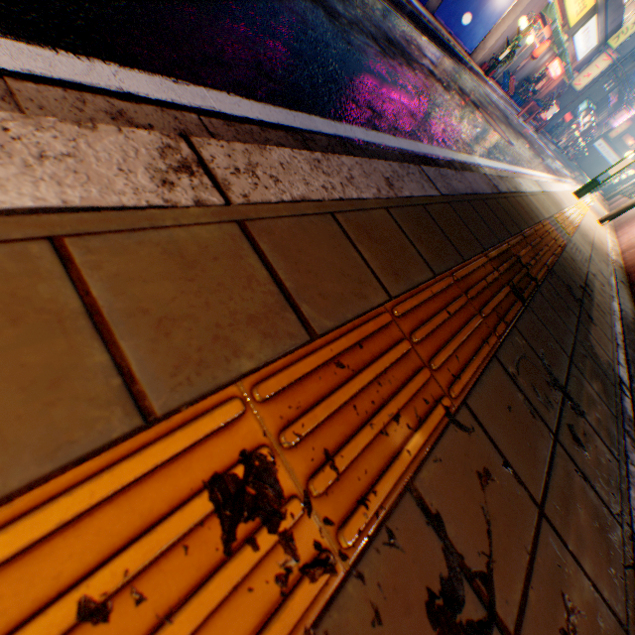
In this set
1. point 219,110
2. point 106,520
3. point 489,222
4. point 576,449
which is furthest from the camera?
point 489,222

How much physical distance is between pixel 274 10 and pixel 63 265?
2.97 metres

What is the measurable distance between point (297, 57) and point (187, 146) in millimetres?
1980

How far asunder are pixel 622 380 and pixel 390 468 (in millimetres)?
2169

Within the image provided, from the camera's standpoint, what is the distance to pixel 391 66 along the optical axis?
3.98 meters

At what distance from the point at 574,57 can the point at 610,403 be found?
1314 inches

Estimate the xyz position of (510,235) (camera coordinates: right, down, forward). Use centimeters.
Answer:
(131, -56, 216)

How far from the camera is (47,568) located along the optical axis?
321mm

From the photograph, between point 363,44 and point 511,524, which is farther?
point 363,44

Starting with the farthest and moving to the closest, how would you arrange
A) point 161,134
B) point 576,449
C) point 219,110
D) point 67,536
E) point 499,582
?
point 219,110 → point 576,449 → point 161,134 → point 499,582 → point 67,536

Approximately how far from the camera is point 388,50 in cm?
450

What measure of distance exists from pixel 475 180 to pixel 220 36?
6.30 ft

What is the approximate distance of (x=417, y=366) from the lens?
2.74 ft

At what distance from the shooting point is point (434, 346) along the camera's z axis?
93 cm

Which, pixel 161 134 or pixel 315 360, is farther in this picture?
pixel 161 134

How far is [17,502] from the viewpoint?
332 millimetres

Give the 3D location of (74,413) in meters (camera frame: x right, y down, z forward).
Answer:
(-0.30, 0.12, 0.40)

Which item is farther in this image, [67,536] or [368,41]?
[368,41]

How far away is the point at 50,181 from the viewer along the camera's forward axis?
527 mm

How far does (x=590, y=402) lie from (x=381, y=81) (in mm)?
3385

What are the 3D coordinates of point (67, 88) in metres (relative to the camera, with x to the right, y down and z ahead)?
(-0.71, -0.65, 0.91)

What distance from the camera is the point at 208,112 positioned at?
1260 mm

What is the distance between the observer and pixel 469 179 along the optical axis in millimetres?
2320
